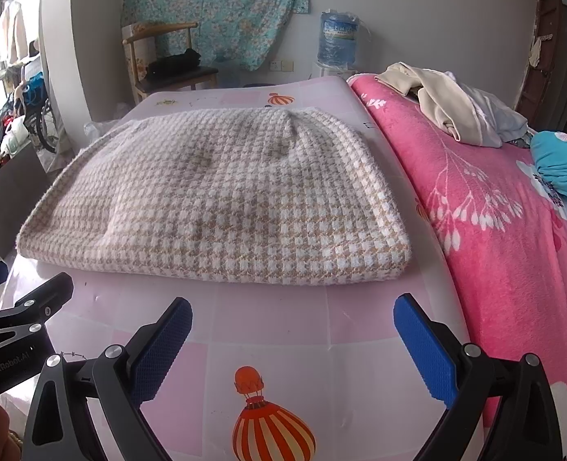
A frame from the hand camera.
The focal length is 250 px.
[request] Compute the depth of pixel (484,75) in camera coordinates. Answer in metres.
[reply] About 1.470 metres
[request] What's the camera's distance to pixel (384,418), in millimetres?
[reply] About 137 millimetres
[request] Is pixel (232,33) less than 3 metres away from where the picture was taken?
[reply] Yes
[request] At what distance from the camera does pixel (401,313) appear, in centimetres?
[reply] About 10.1 centimetres
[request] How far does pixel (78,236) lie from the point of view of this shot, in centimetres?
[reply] About 21.9 centimetres
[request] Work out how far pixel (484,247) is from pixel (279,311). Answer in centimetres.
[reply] About 22.1 centimetres
